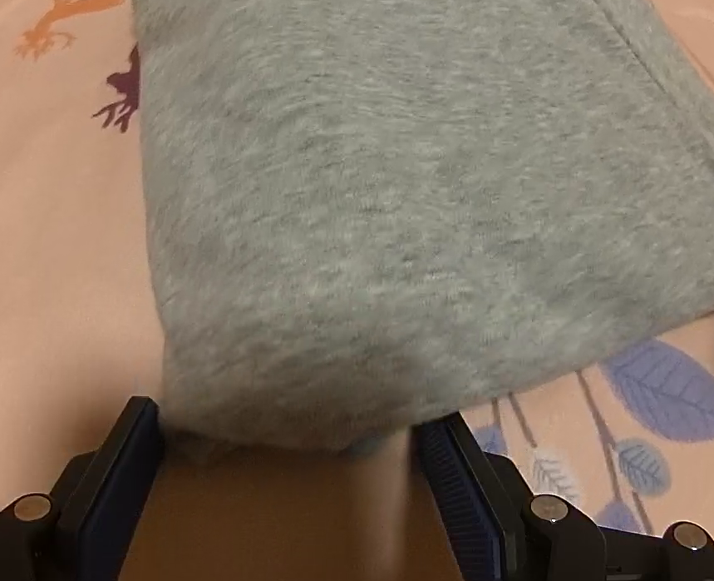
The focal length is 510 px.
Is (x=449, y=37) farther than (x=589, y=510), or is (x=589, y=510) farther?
(x=449, y=37)

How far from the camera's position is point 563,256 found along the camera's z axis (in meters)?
0.114

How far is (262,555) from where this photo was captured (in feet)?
0.334

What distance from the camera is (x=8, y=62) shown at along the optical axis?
6.80 inches

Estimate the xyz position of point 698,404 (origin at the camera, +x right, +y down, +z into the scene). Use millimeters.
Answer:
(108, 36, 132)

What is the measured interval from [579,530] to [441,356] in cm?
4.2

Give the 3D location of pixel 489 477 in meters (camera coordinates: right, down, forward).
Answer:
(0.025, 0.033, 0.086)

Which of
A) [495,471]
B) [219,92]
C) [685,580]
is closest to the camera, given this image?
[685,580]

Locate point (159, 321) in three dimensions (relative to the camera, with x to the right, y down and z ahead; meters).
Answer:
(-0.051, 0.008, 0.124)

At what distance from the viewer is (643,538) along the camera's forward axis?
0.072 meters

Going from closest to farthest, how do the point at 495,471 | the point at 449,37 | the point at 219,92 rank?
the point at 495,471, the point at 219,92, the point at 449,37

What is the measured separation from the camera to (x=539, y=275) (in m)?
0.110

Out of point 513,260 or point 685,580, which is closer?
point 685,580

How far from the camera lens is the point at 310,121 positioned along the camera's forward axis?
0.105 m

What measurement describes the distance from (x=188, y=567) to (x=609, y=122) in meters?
0.170

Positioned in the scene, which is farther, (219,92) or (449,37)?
(449,37)

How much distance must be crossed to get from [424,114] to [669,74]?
0.431 feet

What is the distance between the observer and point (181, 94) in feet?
0.384

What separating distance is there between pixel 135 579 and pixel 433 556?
0.068 m

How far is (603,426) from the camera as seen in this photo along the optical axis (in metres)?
0.126

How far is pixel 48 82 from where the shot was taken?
170 mm

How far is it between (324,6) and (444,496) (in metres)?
0.123
